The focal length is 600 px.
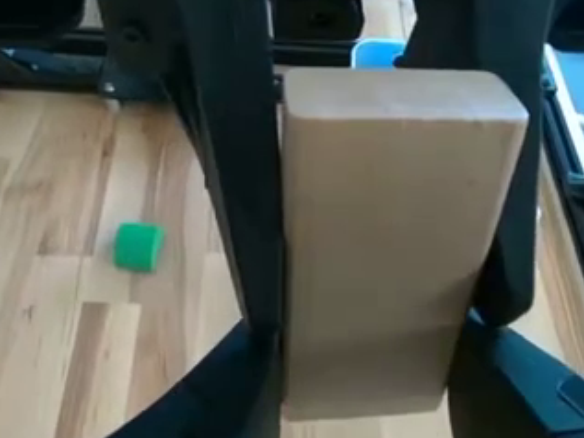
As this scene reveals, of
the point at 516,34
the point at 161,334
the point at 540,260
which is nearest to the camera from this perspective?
the point at 516,34

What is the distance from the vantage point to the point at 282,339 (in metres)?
0.093

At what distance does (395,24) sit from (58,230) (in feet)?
1.370

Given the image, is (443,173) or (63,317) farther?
(63,317)

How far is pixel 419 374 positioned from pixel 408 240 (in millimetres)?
28

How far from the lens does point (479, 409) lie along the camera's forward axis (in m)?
0.082

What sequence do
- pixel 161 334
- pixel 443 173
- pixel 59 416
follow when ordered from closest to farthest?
pixel 443 173 → pixel 59 416 → pixel 161 334

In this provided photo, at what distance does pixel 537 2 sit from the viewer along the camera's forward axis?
0.099 metres

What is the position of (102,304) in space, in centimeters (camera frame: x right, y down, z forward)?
(-14.5, 6.6, 45.9)

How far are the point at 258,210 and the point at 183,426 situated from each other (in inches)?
1.37

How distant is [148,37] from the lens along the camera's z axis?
11.8cm

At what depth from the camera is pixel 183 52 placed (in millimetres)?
117

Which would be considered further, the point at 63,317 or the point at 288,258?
the point at 63,317

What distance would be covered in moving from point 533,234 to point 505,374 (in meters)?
0.024

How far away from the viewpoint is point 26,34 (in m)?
0.135

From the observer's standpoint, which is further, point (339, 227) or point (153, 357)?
point (153, 357)

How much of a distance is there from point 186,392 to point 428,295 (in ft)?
0.124

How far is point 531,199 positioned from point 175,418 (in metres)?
0.060

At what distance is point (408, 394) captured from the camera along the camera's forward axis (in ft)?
0.332

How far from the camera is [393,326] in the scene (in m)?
0.091

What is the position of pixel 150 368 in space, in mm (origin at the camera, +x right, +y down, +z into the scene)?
(-102, 109, 432)

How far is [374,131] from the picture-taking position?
0.238ft

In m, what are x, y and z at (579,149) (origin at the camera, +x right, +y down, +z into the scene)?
(0.274, -0.066, 0.568)
